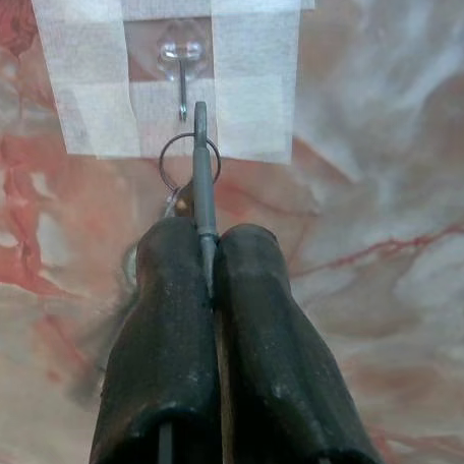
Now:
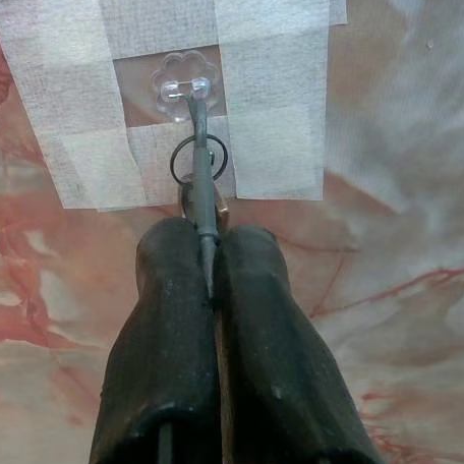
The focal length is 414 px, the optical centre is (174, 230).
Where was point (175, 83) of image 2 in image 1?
[173, 47]
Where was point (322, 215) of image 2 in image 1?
[289, 178]
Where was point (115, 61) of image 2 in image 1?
[125, 22]
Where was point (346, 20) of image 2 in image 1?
[314, 6]
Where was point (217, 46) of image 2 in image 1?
[209, 17]
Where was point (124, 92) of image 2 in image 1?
[130, 50]
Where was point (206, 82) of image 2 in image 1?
[198, 48]
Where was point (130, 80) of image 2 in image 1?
[136, 40]
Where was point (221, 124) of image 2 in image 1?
[208, 87]
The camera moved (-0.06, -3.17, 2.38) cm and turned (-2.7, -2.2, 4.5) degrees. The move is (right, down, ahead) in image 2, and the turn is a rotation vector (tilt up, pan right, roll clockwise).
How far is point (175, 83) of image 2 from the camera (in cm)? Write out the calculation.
Same point in image 1: (173, 47)
Lens distortion: small
Corrected for the turn = (173, 47) rotated by (2.7, 2.2, -4.5) degrees = (174, 23)
Disparity in y = 23 − 83 = -60 px
Pixels from centre = 23 − 230 = -207 px
Depth = (focal length × move down − pixels from centre × move ahead) / disparity = (414 × (-3.17) − (-207) × 2.38) / (-60) = (-1312.38 − (-492.66)) / (-60) = -819.72 / (-60) = 13.7 cm
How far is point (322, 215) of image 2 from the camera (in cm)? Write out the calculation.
Same point in image 1: (289, 178)
Lens distortion: small
Corrected for the turn = (289, 178) rotated by (2.7, 2.2, -4.5) degrees = (302, 148)
Disparity in y = 148 − 215 = -67 px
Pixels from centre = 148 − 230 = -82 px
Depth = (focal length × move down − pixels from centre × move ahead) / disparity = (414 × (-3.17) − (-82) × 2.38) / (-67) = (-1312.38 − (-195.16)) / (-67) = -1117.22 / (-67) = 16.7 cm
